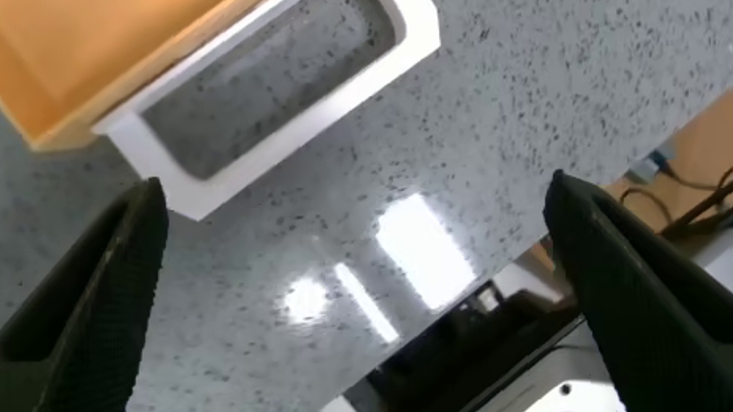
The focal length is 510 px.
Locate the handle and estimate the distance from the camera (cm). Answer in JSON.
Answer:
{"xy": [278, 82], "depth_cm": 24.8}

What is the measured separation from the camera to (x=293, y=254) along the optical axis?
0.258 m

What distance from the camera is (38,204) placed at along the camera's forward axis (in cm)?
22.7

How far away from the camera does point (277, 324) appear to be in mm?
259

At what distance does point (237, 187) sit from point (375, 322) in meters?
0.107

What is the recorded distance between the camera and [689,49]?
29.7 centimetres

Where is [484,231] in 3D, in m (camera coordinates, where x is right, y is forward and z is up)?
(0.062, 0.280, -0.014)

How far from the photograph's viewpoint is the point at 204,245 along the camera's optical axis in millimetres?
247

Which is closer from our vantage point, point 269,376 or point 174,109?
point 174,109

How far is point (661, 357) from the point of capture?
8.5 cm

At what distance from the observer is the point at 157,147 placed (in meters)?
0.208

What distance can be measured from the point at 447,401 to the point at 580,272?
28.1 centimetres

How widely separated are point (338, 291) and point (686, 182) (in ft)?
4.168

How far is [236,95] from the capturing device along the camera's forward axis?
0.244m

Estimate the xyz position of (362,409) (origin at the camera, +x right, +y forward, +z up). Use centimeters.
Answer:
(-0.8, 87.4, -35.1)

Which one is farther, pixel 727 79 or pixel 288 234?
pixel 727 79

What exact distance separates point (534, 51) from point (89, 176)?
233mm
